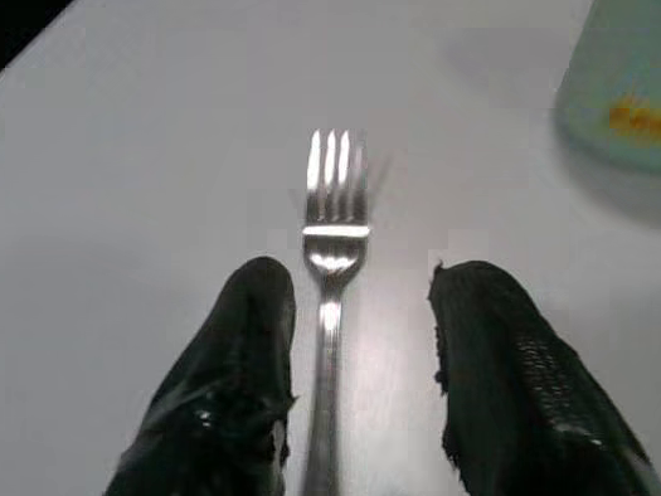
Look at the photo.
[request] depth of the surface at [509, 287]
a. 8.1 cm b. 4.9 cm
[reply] a.
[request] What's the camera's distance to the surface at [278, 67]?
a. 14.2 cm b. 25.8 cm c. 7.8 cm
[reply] b.
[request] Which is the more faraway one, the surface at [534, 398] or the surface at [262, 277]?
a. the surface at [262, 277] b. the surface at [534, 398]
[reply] a.
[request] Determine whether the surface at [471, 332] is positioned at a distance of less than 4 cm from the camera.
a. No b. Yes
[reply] a.
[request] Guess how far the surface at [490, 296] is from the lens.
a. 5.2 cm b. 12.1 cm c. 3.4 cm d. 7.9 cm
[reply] d.
